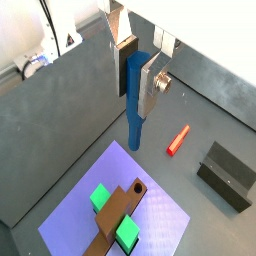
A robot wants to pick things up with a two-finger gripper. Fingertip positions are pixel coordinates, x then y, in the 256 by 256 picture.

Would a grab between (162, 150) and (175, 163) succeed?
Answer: No

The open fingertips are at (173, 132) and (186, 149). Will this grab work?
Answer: Yes

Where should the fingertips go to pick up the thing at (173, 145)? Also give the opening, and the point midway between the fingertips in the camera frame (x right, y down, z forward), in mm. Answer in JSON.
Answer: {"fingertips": [[172, 135], [184, 146]], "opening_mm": 44, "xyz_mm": [168, 28, 489]}

